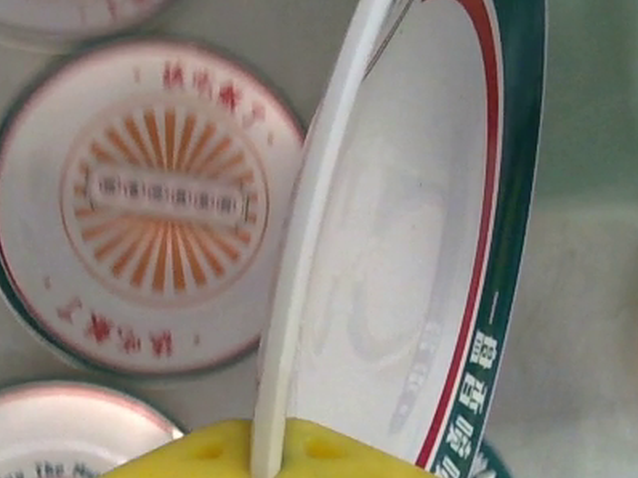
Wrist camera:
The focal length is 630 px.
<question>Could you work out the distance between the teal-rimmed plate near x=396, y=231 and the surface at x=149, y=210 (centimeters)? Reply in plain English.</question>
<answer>A straight line from the teal-rimmed plate near x=396, y=231 to the surface at x=149, y=210 would be 19 cm long.</answer>
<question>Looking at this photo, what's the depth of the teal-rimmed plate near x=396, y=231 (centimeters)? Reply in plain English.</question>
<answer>The distance from the camera to the teal-rimmed plate near x=396, y=231 is 18 cm.</answer>
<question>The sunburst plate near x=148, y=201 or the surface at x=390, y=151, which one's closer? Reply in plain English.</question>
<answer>From the camera's viewpoint, the closer of the surface at x=390, y=151 and the sunburst plate near x=148, y=201 is the surface at x=390, y=151.</answer>
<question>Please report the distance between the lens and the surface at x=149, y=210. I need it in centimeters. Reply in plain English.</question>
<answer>In camera coordinates, the surface at x=149, y=210 has a depth of 33 cm.</answer>
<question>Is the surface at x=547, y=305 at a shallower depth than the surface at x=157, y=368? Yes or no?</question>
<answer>No</answer>
